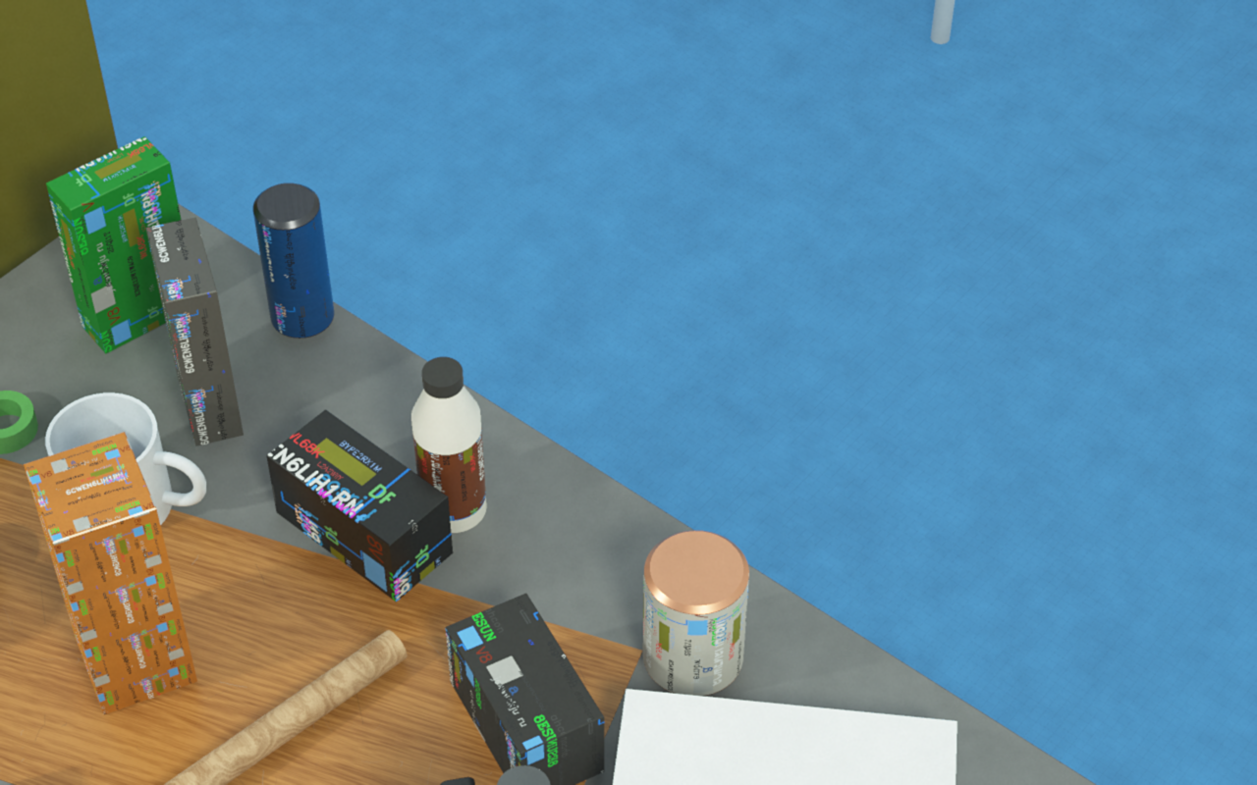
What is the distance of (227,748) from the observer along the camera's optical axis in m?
1.630

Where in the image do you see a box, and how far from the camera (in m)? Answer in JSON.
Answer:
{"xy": [113, 571], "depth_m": 1.572}

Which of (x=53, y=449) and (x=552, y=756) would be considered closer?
(x=552, y=756)

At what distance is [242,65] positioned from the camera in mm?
3395

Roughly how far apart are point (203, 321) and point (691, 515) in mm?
1178

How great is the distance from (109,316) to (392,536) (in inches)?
13.99

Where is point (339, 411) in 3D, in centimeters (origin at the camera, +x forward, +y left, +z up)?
(187.4, 23.3, -1.5)

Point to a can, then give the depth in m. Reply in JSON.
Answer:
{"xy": [294, 259], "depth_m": 1.853}

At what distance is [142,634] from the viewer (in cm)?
163.2

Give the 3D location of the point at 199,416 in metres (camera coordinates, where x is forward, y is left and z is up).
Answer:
(1.824, 0.337, -0.019)

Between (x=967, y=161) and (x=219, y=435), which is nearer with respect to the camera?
(x=219, y=435)

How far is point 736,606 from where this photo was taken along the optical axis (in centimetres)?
162.5

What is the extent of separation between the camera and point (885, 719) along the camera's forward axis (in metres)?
1.603

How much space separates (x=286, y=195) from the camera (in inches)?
72.71

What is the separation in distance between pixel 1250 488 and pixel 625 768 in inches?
59.63

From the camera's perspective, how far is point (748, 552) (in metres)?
2.802

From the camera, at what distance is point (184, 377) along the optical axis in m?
1.787

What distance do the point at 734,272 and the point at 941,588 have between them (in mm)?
576
